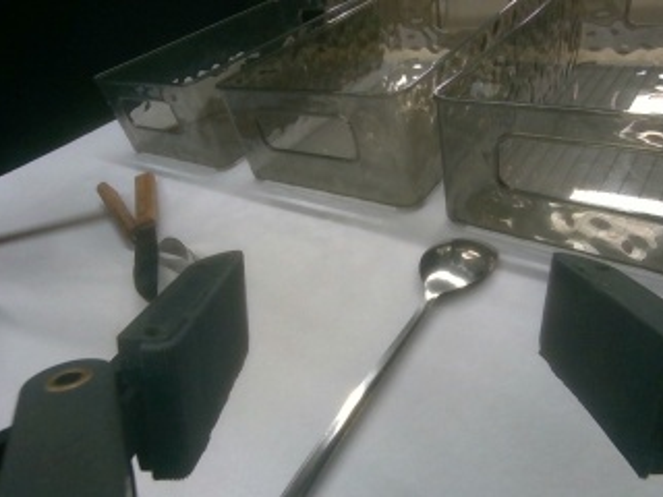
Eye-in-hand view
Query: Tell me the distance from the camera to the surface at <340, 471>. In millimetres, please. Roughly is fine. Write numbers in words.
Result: One hundred sixty-eight millimetres
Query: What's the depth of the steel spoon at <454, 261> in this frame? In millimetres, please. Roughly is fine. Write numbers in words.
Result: Two hundred thirty-six millimetres
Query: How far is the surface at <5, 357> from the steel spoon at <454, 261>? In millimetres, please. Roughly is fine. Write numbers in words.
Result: Two hundred fifty-eight millimetres
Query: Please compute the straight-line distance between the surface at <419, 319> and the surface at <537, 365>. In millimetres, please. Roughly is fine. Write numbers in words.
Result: Fifty-six millimetres
